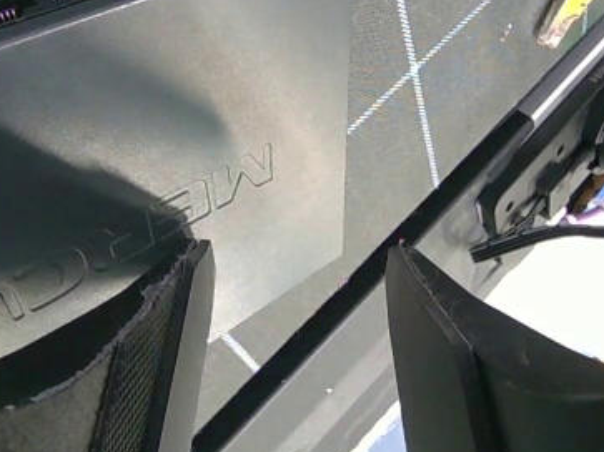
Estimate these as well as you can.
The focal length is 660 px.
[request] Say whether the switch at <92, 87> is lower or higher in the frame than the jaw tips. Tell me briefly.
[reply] In the frame, the switch at <92, 87> appears higher than the jaw tips.
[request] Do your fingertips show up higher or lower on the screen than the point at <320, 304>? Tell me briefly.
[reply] The fingertips are higher in the frame.
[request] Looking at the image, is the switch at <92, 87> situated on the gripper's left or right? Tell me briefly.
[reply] Relative to the gripper, the switch at <92, 87> is on the left.
